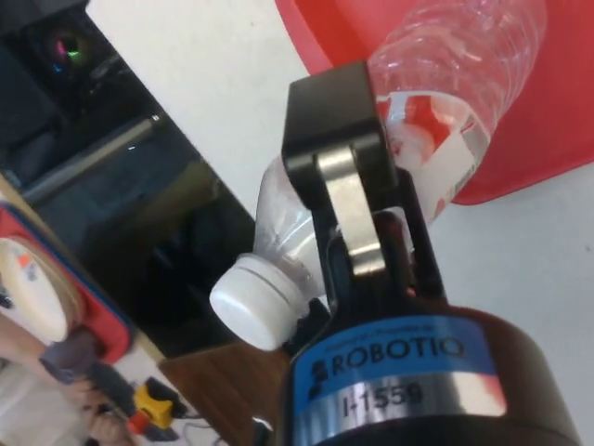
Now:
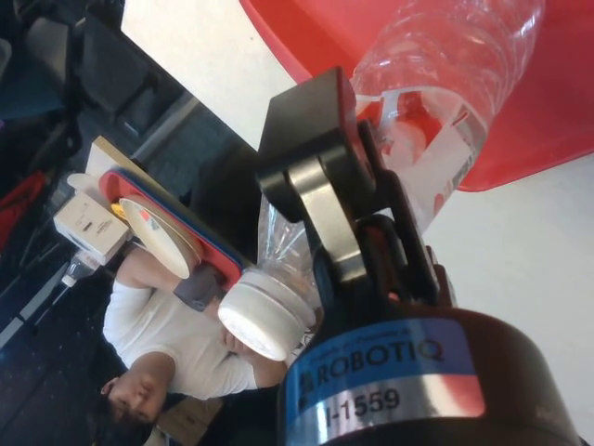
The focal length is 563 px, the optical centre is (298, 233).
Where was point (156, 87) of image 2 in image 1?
[60, 131]
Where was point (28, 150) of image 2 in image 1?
out of view
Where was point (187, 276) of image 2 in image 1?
[61, 338]
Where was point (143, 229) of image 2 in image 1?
[15, 280]
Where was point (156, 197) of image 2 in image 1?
[44, 240]
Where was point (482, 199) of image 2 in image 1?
[468, 220]
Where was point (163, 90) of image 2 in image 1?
[66, 138]
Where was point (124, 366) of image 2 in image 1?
out of view
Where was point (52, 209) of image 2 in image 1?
out of view
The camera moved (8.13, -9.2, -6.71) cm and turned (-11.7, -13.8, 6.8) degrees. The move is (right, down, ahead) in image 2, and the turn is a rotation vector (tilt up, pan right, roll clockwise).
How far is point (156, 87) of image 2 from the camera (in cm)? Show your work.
Match in image 1: (60, 131)
Lens distortion: small
With the camera's turn undone = (60, 131) rotated by (11.7, 13.8, -6.8) degrees = (183, 39)
Disparity in y = 39 - 87 = -48 px
Pixels from centre = 39 - 233 = -194 px
Depth = (focal length · move down - pixels from centre · move ahead) / disparity = (563 · (-9.2) - (-194) · (-6.71)) / (-48) = (-5179.6 - 1301.74) / (-48) = -6481.34 / (-48) = 135.0 cm
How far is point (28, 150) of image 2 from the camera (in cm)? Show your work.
Match in image 1: out of view, so can't triangulate
Depth by eye ≈ 236.5 cm
